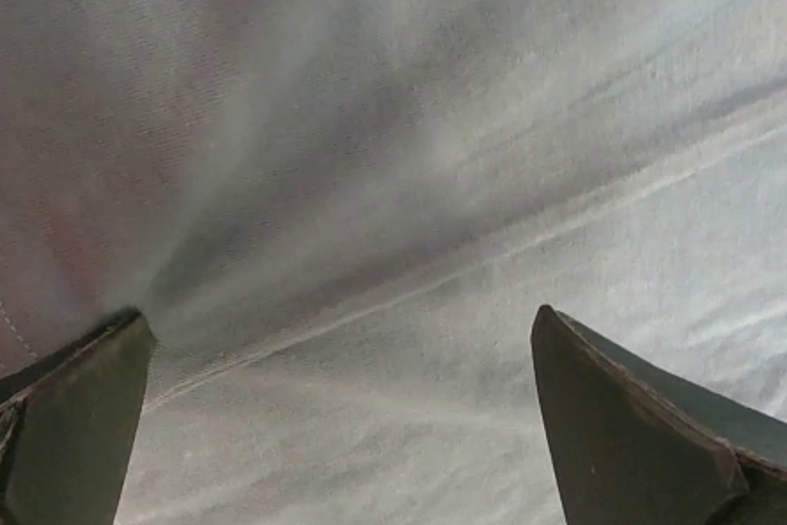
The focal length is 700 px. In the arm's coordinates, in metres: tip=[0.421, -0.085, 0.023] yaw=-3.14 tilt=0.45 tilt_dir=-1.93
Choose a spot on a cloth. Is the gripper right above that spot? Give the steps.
Cloth: pixel (327, 89)
Going straight down, the gripper lands at: (325, 292)
Error right in the image ≈ 0.001 m
Error up in the image ≈ 0.048 m
Image right, in the arm's axes = (cos(yaw), sin(yaw)) = (cos(-3.14), sin(-3.14)) = (-1.000, -0.002)
Image up, in the arm's axes = (-sin(yaw), cos(yaw)) = (0.002, -1.000)
Move = error right · image right + error up · image up = 0.001 · (-1.000, -0.002) + 0.048 · (0.002, -1.000) = (-0.001, -0.048) m
Target = tip + move = (0.421, -0.085) + (-0.001, -0.048) = (0.420, -0.133) m
Distance to move = √((-0.001)² + (-0.048)²) = 0.048 m
Lined up (within 0.02 m)? 0.048 ≥ 0.02, so no
